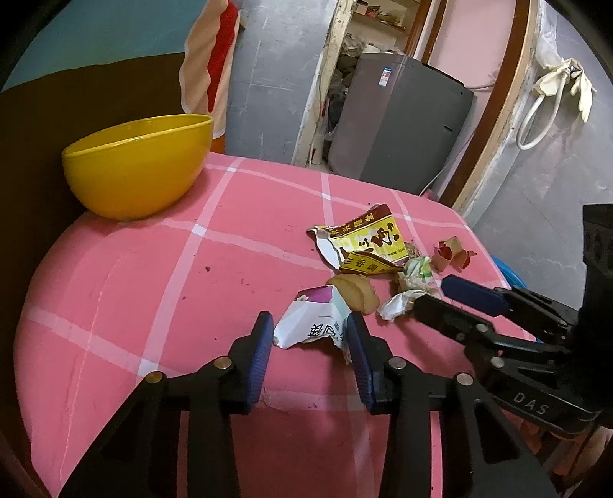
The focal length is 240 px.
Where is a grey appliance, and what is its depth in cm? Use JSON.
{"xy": [403, 115], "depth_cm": 86.1}
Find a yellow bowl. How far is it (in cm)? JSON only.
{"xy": [130, 170], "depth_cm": 10.5}
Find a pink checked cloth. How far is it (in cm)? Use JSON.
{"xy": [124, 301], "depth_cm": 9.9}
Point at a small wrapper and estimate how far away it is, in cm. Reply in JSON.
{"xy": [369, 244], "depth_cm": 18.3}
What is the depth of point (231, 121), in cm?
52.4
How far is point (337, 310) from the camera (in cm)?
12.4
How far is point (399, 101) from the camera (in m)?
0.81
